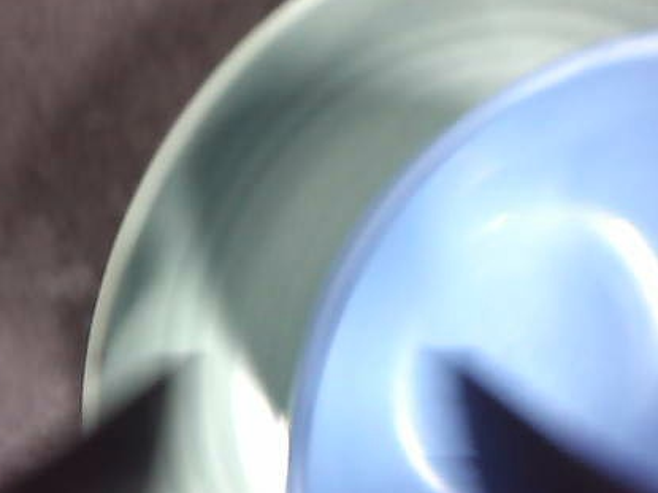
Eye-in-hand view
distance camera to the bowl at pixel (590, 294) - 17.9 cm.
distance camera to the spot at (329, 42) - 15.3 cm.
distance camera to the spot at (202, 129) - 14.5 cm.
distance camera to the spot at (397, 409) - 16.9 cm.
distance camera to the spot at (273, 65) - 14.8 cm.
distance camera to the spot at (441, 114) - 17.0 cm.
